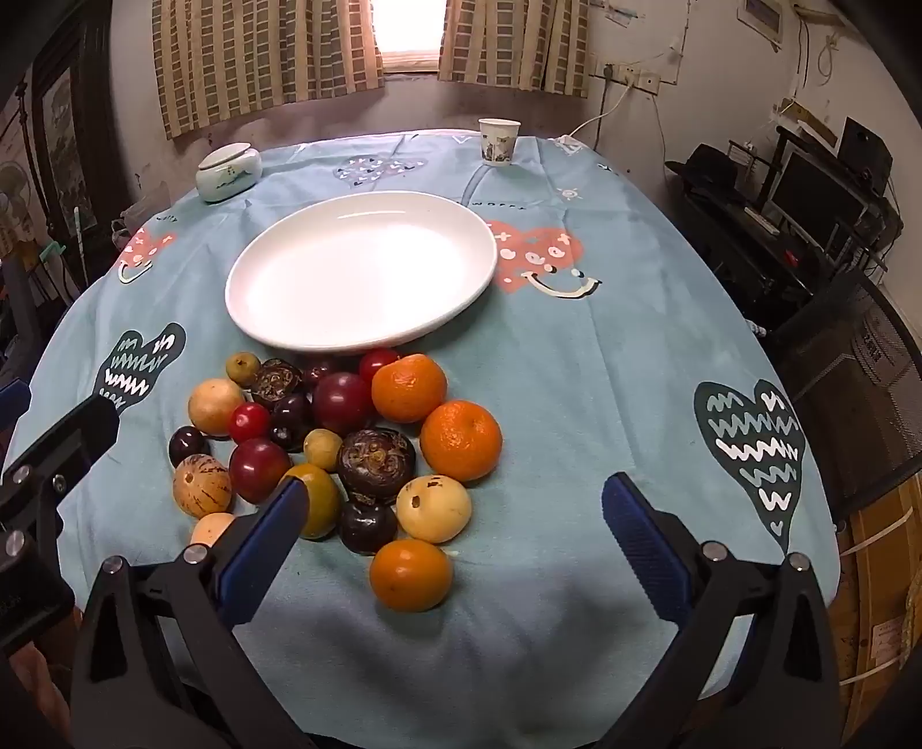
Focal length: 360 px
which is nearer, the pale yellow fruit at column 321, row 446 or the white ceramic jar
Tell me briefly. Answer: That would be the pale yellow fruit.
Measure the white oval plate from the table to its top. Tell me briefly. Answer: Its top is 3.0 cm up.
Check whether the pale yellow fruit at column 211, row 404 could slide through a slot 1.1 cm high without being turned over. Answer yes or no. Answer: no
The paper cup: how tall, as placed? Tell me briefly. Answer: It stands 7.9 cm high.
